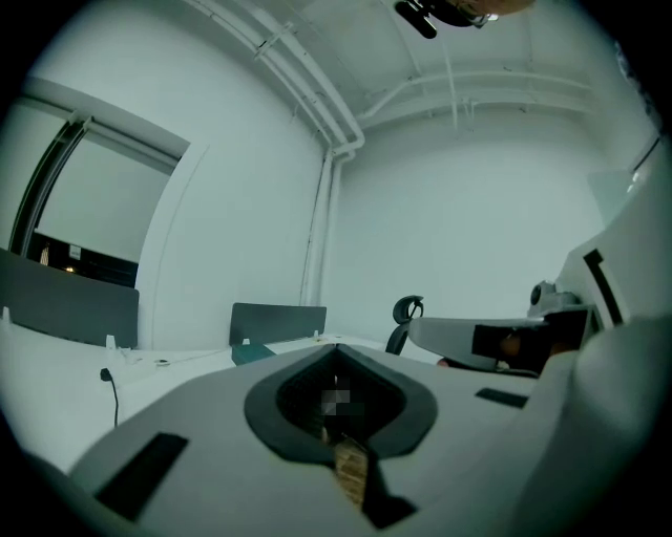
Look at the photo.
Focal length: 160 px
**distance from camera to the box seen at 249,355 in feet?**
roughly 1.8 feet

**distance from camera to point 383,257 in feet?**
roughly 4.4 feet

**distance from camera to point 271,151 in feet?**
roughly 3.3 feet

